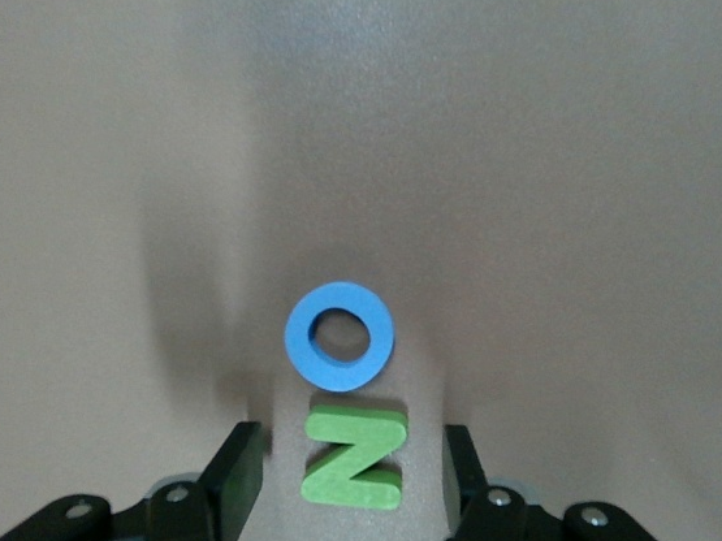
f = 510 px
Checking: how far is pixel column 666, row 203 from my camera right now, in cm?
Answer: 14.8
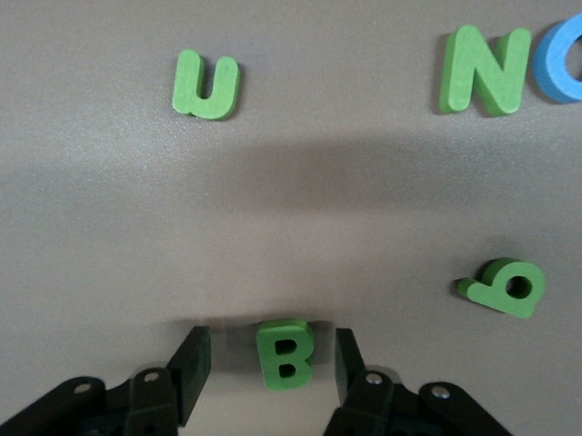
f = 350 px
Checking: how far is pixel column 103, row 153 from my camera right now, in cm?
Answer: 14.5
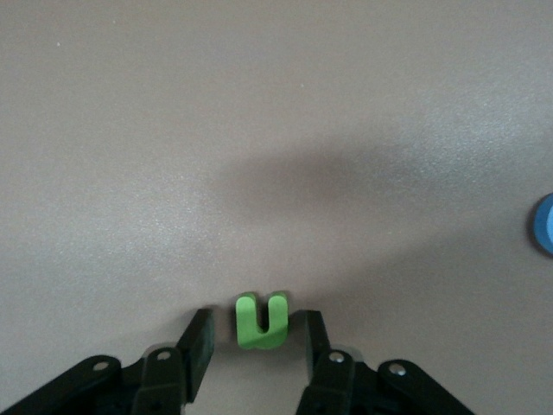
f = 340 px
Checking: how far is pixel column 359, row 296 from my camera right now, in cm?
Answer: 15.7
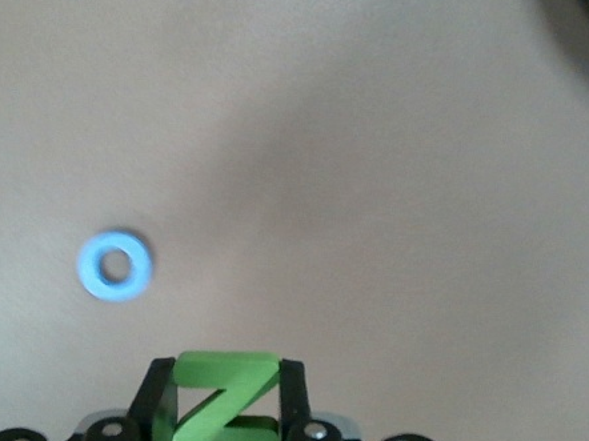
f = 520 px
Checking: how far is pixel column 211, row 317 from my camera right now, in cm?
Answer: 25.4
